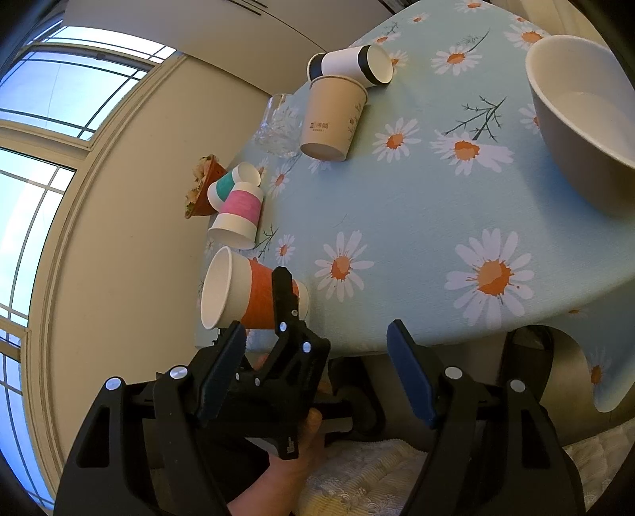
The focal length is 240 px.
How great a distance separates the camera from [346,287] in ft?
0.685

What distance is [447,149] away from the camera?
0.520 feet

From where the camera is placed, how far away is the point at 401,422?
1.637 ft

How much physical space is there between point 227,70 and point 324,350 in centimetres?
177.7

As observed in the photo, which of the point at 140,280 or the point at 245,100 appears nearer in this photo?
the point at 140,280

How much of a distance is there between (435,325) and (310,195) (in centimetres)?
20.9

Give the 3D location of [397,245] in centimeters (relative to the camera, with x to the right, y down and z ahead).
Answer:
(6.4, -1.4, 18.0)

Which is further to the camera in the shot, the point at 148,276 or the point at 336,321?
the point at 148,276

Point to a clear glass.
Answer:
(278, 125)

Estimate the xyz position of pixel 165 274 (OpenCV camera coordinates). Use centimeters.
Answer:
(-52.9, 3.6, 75.0)

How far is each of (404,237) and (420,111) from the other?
0.131m

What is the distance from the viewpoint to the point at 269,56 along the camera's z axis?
1.106m

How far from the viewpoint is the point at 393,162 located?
0.199m

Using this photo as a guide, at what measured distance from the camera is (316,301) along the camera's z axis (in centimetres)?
23.3

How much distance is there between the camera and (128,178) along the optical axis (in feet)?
2.298

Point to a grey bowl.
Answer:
[583, 118]

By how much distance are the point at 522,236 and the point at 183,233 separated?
3.179 feet

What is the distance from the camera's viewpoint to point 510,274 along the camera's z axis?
11.0 cm

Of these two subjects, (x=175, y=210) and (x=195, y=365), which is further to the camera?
(x=175, y=210)
